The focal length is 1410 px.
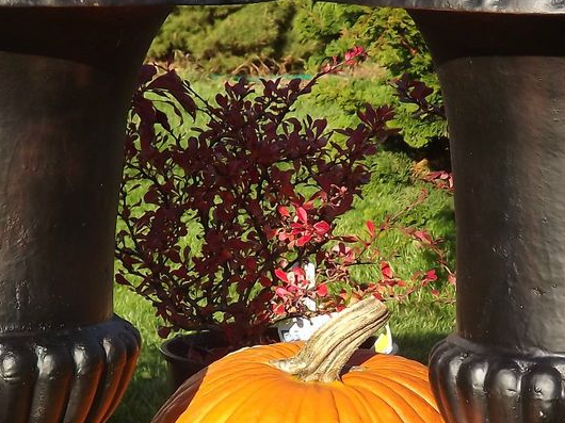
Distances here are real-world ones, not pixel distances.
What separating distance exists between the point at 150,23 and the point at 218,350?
1393 millimetres

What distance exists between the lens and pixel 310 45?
27.0 feet

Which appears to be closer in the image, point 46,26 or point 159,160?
point 46,26

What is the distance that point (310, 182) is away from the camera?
480 cm

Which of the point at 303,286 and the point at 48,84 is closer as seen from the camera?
the point at 48,84

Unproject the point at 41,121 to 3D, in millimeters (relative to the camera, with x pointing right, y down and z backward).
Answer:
(-444, -164, -2605)

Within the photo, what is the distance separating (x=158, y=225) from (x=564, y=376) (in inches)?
68.3

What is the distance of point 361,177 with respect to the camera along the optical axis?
3949 mm

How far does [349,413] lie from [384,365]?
0.91 ft

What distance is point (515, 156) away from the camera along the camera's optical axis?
250cm

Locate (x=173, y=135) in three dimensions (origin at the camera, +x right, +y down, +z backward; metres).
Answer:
(-0.31, -0.21, -4.02)

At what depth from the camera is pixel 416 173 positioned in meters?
5.19

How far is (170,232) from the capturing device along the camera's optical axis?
397 centimetres

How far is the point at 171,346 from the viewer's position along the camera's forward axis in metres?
3.96

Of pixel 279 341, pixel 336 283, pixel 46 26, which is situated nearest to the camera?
pixel 46 26

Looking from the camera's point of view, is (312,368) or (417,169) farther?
(417,169)

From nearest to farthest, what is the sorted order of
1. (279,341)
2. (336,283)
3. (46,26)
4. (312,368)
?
(46,26) → (312,368) → (279,341) → (336,283)

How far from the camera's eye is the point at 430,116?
19.4ft

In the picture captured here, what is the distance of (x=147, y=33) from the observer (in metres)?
2.75

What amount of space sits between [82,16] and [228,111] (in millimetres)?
1422

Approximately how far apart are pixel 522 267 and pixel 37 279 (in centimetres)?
91

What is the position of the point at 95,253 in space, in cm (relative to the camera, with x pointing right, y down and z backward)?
(-37, 8, -278)

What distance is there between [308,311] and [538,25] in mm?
1681
